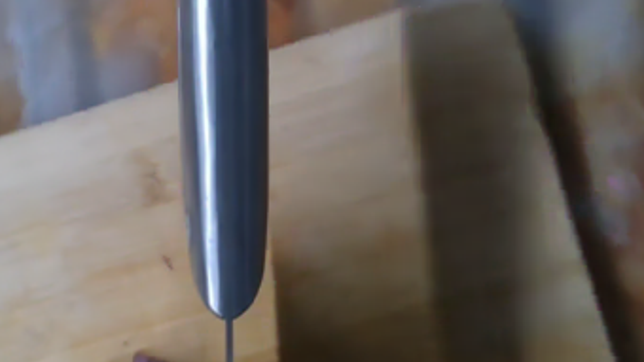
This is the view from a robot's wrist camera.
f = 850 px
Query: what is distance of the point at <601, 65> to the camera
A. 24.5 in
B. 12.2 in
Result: B
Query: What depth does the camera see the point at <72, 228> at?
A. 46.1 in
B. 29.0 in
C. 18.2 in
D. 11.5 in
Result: D
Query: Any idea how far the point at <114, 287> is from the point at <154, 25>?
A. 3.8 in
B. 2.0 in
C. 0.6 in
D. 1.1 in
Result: A
